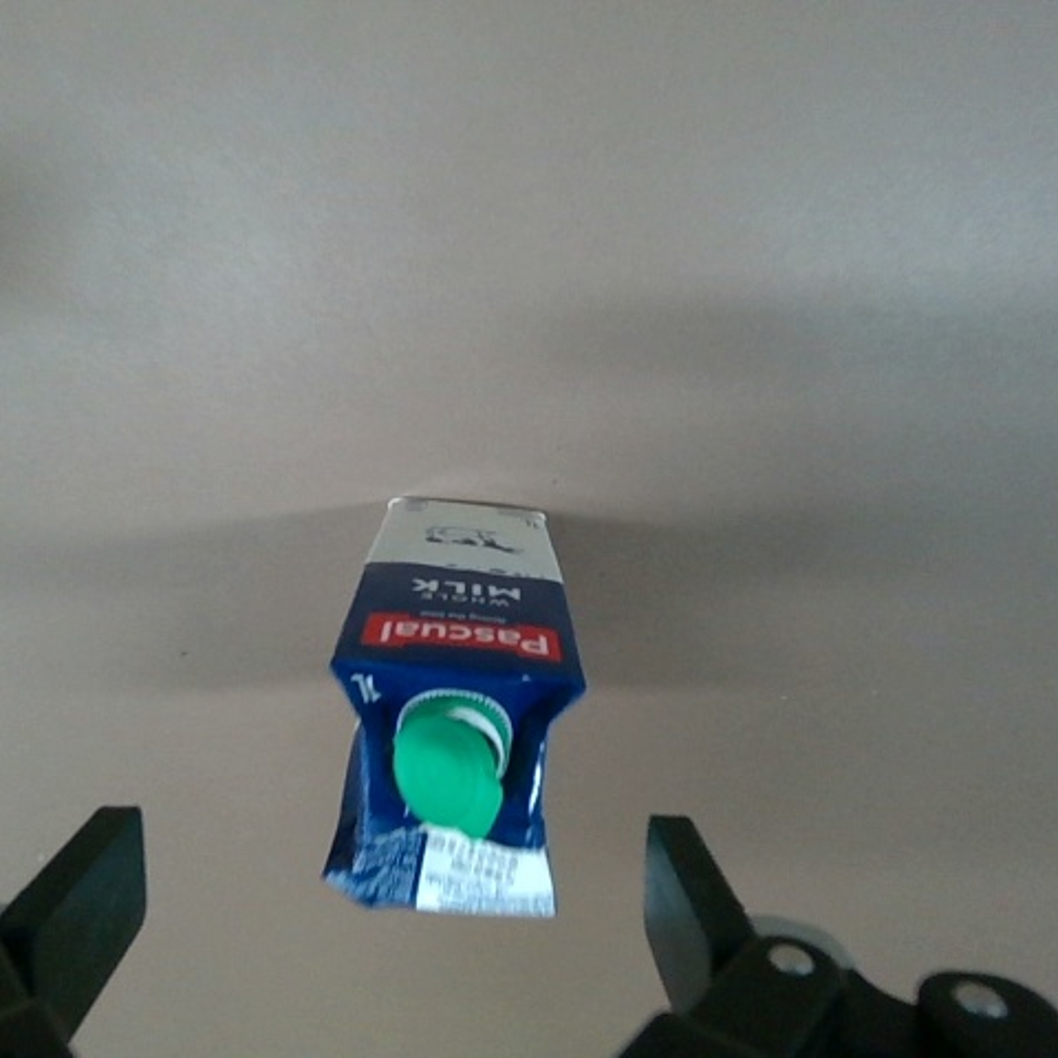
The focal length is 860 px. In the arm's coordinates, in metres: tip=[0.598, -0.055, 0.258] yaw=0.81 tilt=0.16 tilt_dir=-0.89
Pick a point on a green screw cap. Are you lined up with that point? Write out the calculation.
Green screw cap: at (455, 732)
Going straight down, the gripper lands at: (413, 729)
Error right in the image ≈ 0.011 m
Error up in the image ≈ 0.000 m
Image right, in the arm's axes = (cos(yaw), sin(yaw)) = (cos(0.81), sin(0.81)) = (0.689, 0.724)
Image up, in the arm's axes = (-sin(yaw), cos(yaw)) = (-0.724, 0.689)
Move = error right · image right + error up · image up = 0.011 · (0.689, 0.724) + 0.000 · (-0.724, 0.689) = (0.008, 0.008) m
Target = tip + move = (0.598, -0.055) + (0.008, 0.008) = (0.606, -0.047) m
Distance to move = √(0.008² + 0.008²) = 0.011 m
Lined up (within 0.02 m)? 0.011 < 0.02, so yes
